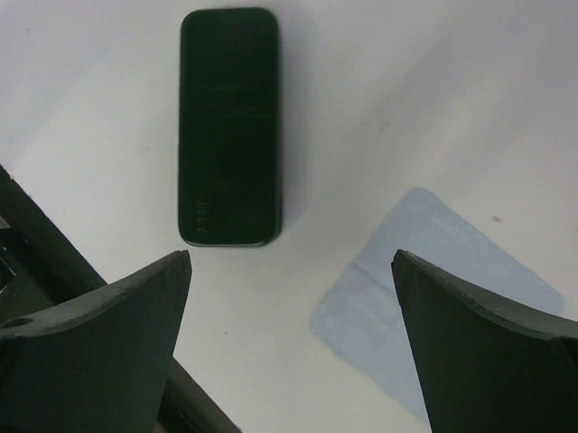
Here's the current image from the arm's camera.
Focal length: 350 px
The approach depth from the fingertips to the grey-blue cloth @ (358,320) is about 2.4 cm.
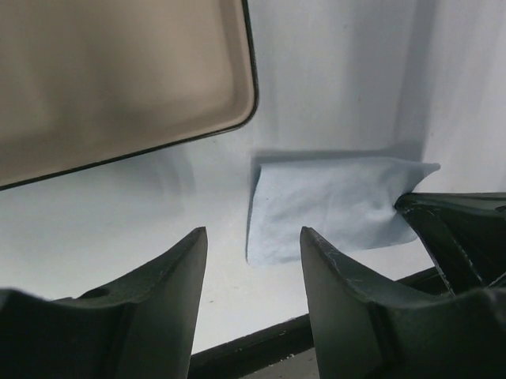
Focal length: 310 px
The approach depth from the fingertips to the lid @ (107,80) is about 3.3 cm.
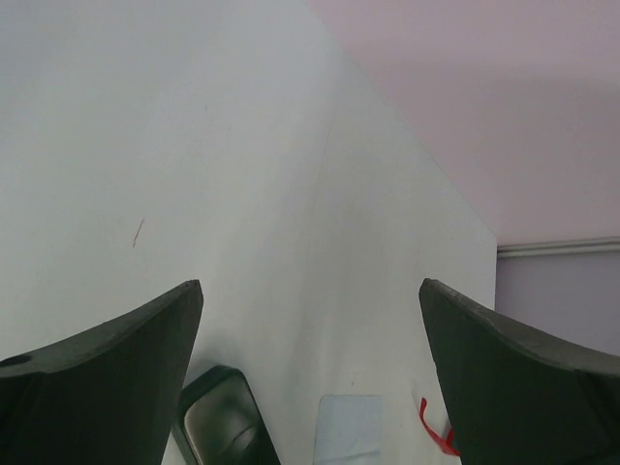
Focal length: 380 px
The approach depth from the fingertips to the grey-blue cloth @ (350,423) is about 4.1 cm.
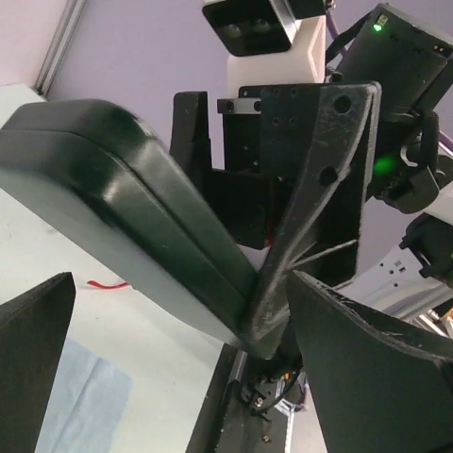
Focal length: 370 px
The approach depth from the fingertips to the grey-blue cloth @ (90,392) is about 6.0 cm.
